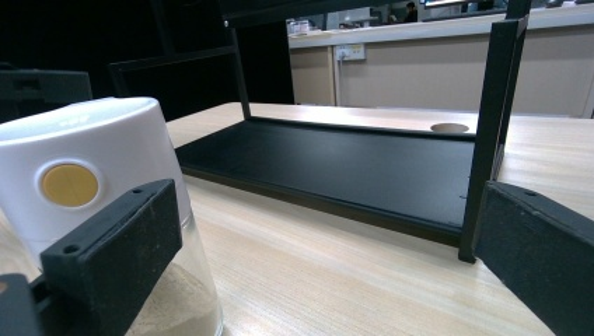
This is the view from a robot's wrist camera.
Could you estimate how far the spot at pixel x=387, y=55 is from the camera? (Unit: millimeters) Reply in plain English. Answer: Relative to the camera, the spot at pixel x=387, y=55 sits at a depth of 1285 millimeters.
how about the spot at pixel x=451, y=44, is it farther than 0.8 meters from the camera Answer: yep
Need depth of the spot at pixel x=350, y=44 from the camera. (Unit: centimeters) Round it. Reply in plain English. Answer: From the viewpoint of this photo, the spot at pixel x=350, y=44 is 135 centimeters away.
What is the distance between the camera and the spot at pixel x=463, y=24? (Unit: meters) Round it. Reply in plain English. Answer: In camera coordinates, the spot at pixel x=463, y=24 has a depth of 1.10 meters.
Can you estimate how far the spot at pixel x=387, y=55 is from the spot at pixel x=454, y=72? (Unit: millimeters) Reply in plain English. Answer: The segment joining the spot at pixel x=454, y=72 and the spot at pixel x=387, y=55 has a length of 274 millimeters.
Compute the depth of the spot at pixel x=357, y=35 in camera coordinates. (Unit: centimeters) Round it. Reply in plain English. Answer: The depth of the spot at pixel x=357, y=35 is 130 centimeters.
